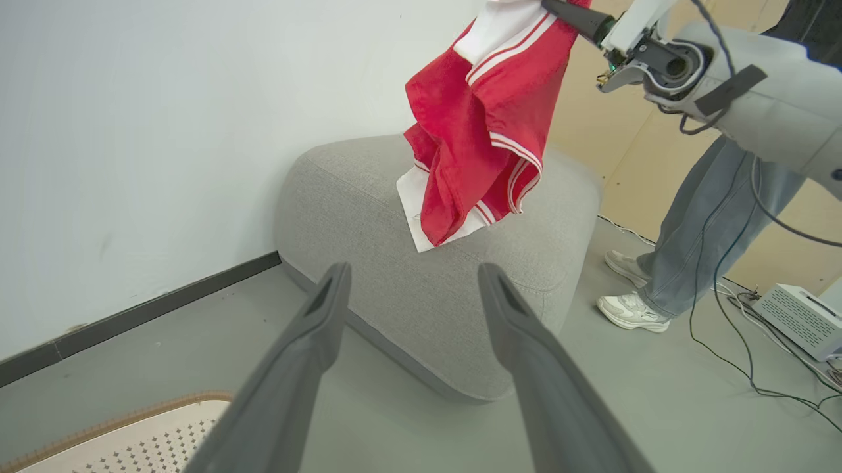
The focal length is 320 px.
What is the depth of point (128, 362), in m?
0.505
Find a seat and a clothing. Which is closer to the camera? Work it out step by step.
Seat: pixel (368, 198), depth ≈ 52.0 cm
Clothing: pixel (480, 131), depth ≈ 36.1 cm
Comparison: 36.1 < 52.0
Closer to the camera: clothing
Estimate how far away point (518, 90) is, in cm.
31.8
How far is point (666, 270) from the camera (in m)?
0.907
